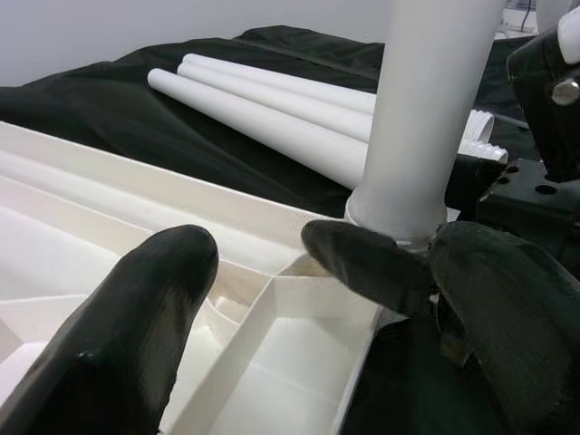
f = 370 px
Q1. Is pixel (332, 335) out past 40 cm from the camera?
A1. No.

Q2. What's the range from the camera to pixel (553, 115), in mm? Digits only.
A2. 123

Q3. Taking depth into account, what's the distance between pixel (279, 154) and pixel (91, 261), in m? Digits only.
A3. 0.205

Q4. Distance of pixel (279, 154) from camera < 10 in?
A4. No.

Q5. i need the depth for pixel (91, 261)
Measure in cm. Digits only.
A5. 22.2

